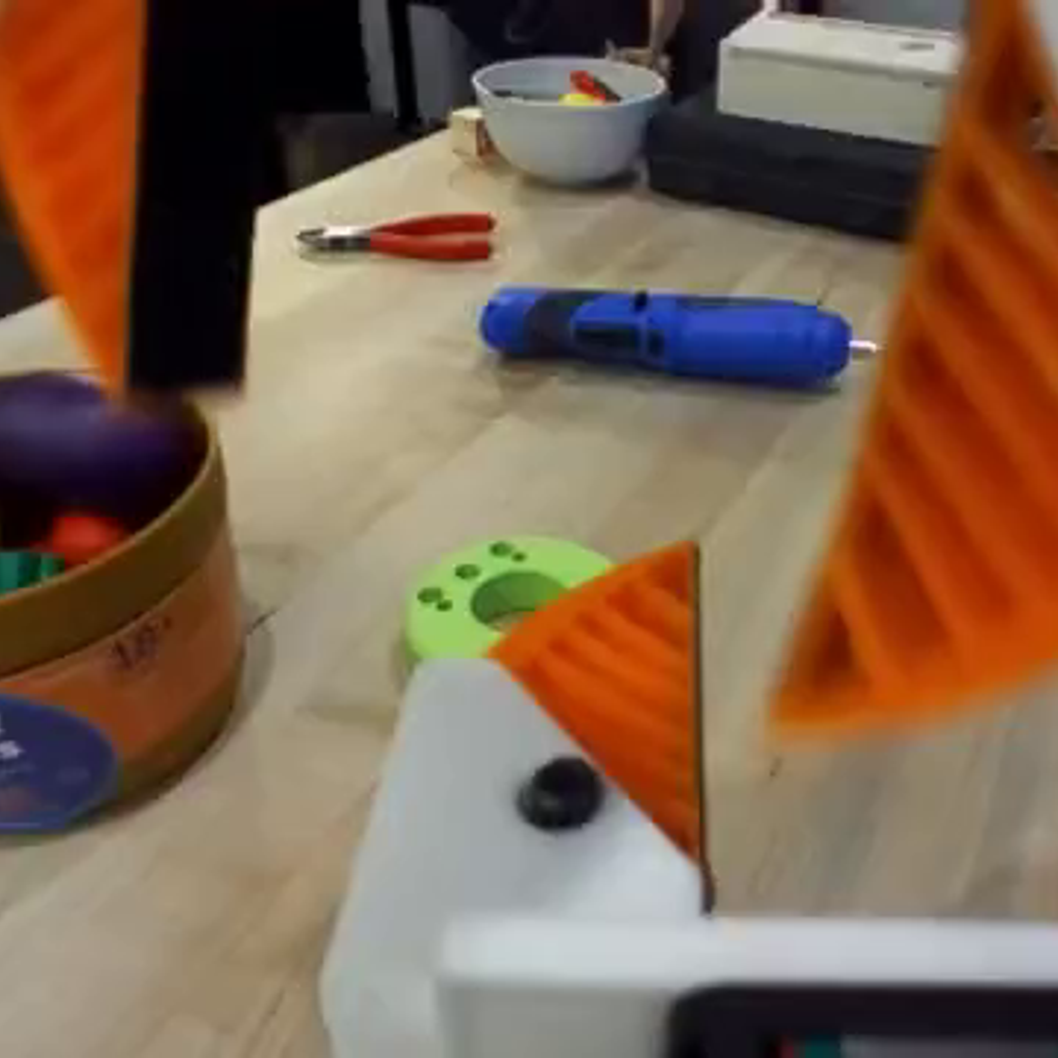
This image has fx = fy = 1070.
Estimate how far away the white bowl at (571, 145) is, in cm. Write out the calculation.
Real size: about 12.2 cm
Opposite edges: (486, 120), (648, 120)
Apparent size = 648 - 486 = 162 px
Distance from the camera = focal length * real size / apparent size = 1070 * 12.2 / 162 = 80.6 cm
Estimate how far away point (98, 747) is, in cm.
32.2
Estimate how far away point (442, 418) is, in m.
0.555
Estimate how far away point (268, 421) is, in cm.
54.5
